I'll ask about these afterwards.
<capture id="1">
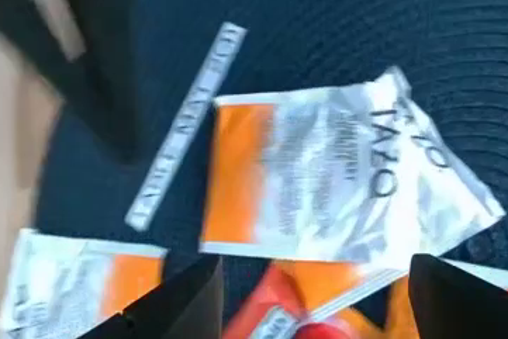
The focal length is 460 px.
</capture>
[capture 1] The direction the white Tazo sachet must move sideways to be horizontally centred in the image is left.
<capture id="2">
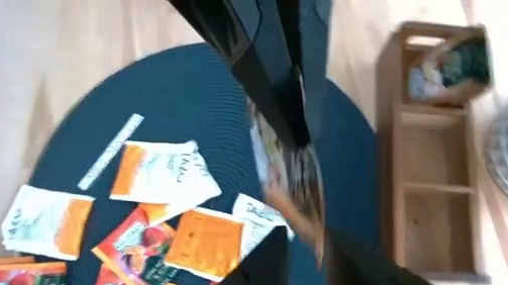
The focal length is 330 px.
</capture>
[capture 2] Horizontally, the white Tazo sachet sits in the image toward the left.
